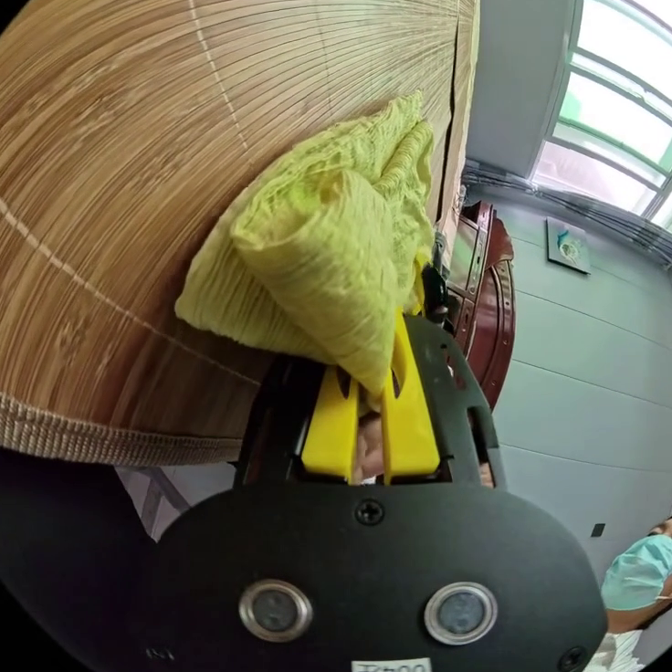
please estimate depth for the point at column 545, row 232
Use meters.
It's 1.974 m away.
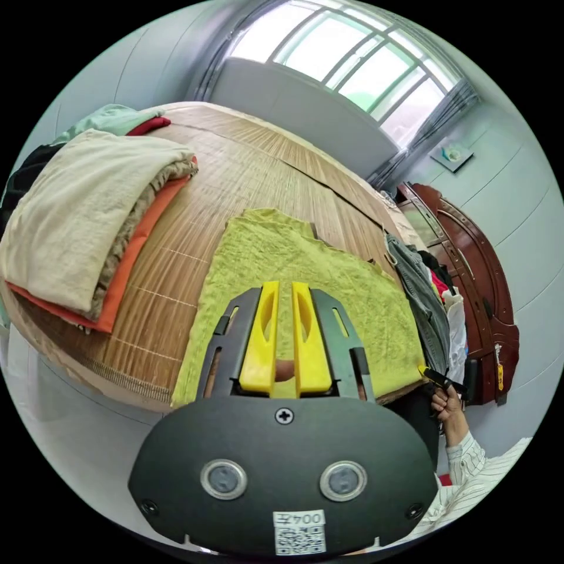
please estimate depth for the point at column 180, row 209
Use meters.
It's 0.279 m away.
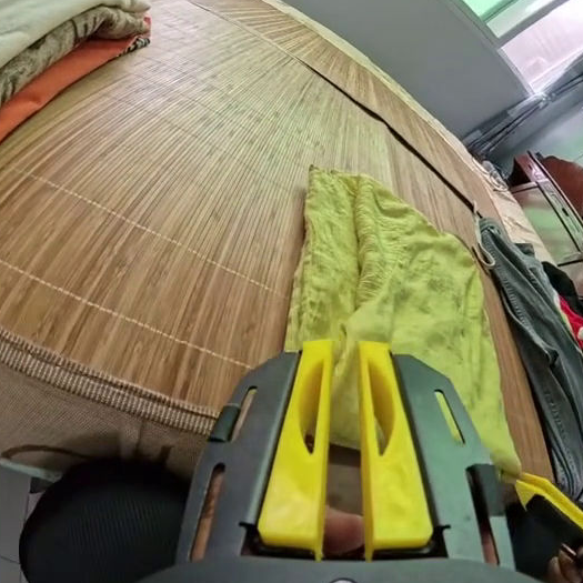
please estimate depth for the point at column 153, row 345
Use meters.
It's 0.194 m away.
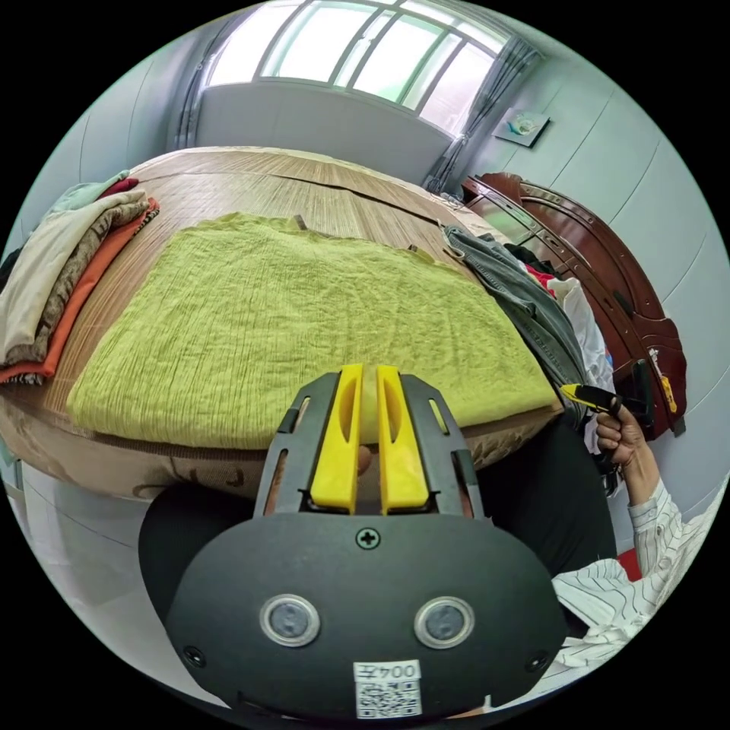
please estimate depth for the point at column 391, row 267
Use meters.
It's 0.359 m away.
